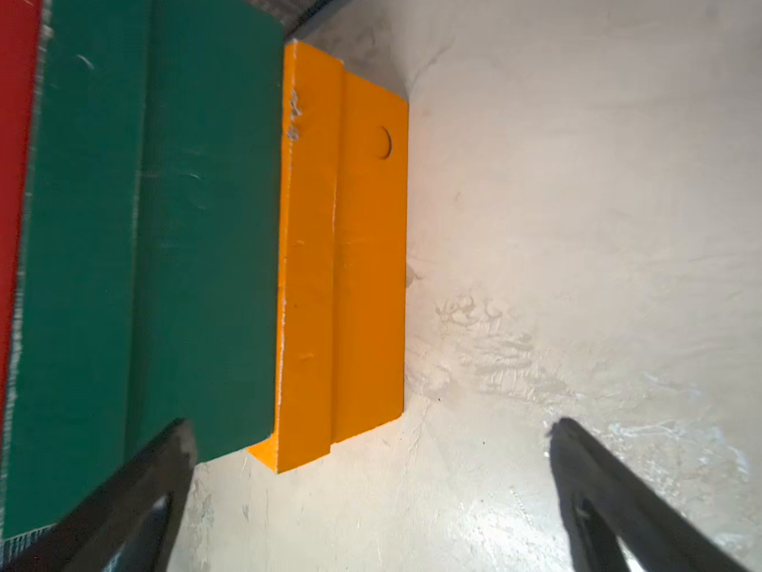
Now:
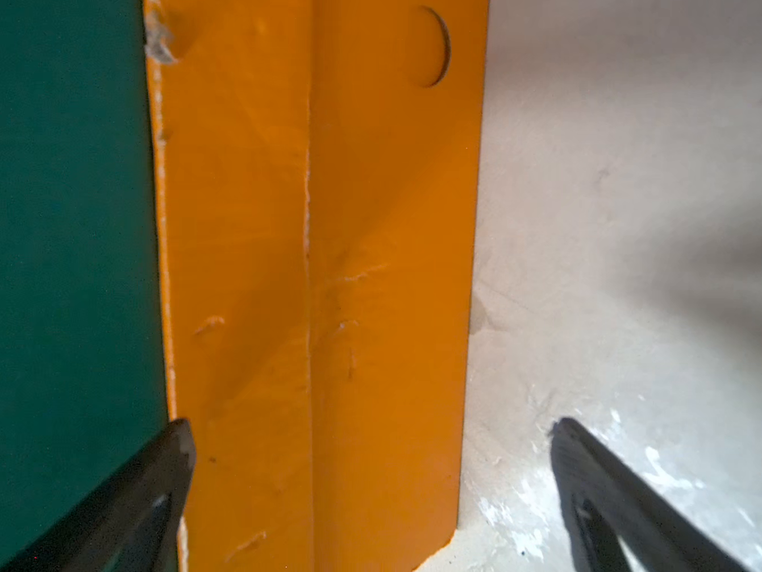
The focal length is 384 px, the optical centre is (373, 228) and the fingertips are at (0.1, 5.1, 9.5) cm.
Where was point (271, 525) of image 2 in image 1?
[315, 352]
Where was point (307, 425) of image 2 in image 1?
[333, 306]
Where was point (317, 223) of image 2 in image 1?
[338, 211]
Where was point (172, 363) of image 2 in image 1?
[285, 255]
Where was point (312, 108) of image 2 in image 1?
[338, 162]
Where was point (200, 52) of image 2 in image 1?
[305, 137]
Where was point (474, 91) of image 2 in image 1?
[403, 162]
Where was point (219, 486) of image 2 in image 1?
[296, 320]
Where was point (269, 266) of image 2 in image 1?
[321, 224]
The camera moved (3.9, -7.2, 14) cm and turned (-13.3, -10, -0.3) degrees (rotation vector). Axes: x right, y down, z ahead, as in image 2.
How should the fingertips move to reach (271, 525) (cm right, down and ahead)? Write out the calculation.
In image 1: (315, 352)
Lens distortion: small
With the camera's turn undone = (315, 352) rotated by (13.3, 10, 0.3) degrees = (383, 258)
Shift in y = 258 − 525 = -267 px
Pixels from centre = 258 − 228 = 30 px
Depth = (focal length × move down − pixels from centre × move ahead) / shift = (384 × (-7.2) − 30 × 14) / (-267) = (-2764.8 − 420) / (-267) = -3184.8 / (-267) = 11.9 cm
Right of the camera ≈ -3.2 cm
Down from the camera ≈ 8.6 cm
From the fingertips = (right, down, depth) − fingertips = (-3.2, 8.6, 11.9) − (0.1, 5.1, 9.5) = (-3.3, 3.5, 2.4) cm
Between the fingers? no
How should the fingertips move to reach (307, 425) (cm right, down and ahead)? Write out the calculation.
In image 1: (333, 306)
Lens distortion: small
With the camera's turn undone = (333, 306) rotated by (13.3, 10, 0.3) degrees = (400, 215)
Shift in y = 215 − 425 = -210 px
Pixels from centre = 215 − 228 = -13 px
Depth = (focal length × move down − pixels from centre × move ahead) / shift = (384 × (-7.2) − (-13) × 14) / (-210) = (-2764.8 − (-182)) / (-210) = -2582.8 / (-210) = 12.3 cm
Right of the camera ≈ -2.1 cm
Down from the camera ≈ 5.9 cm
From the fingertips = (right, down, depth) − fingertips = (-2.1, 5.9, 12.3) − (0.1, 5.1, 9.5) = (-2.2, 0.8, 2.8) cm
Between the fingers? no
